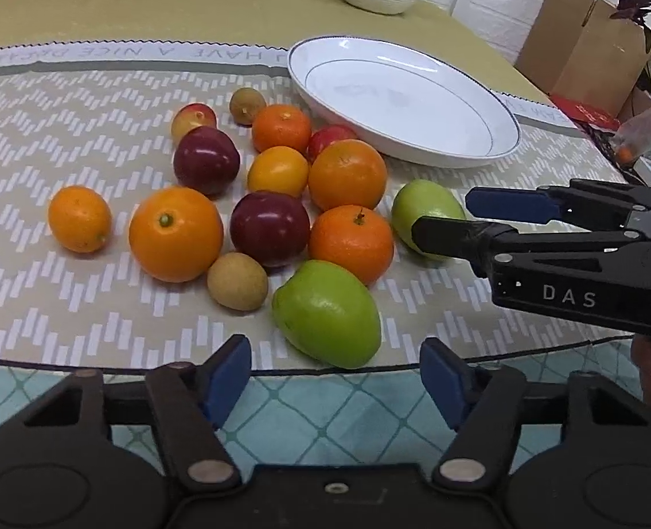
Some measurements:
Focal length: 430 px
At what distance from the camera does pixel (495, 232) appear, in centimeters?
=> 17.1 centimeters
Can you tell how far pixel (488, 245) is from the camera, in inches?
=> 6.6 inches
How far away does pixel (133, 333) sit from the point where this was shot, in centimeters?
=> 17.0 centimeters
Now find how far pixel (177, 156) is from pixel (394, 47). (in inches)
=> 10.8 inches
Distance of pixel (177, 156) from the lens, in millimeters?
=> 212 millimeters
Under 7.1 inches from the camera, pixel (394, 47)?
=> Nope
